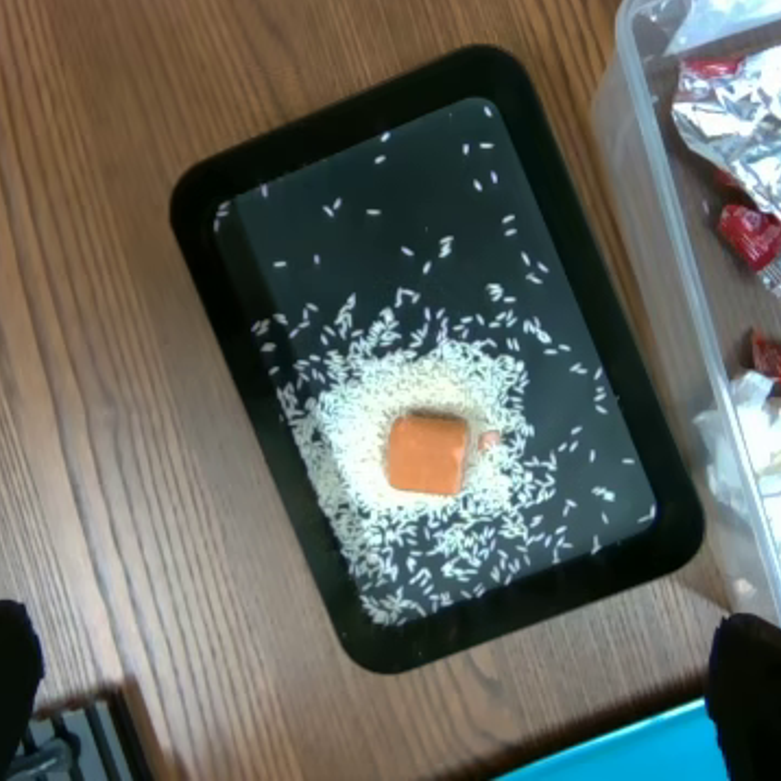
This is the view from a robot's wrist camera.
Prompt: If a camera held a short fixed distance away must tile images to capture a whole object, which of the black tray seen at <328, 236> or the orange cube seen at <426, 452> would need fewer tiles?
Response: The orange cube.

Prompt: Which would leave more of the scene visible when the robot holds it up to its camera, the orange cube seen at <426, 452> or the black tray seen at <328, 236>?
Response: The orange cube.

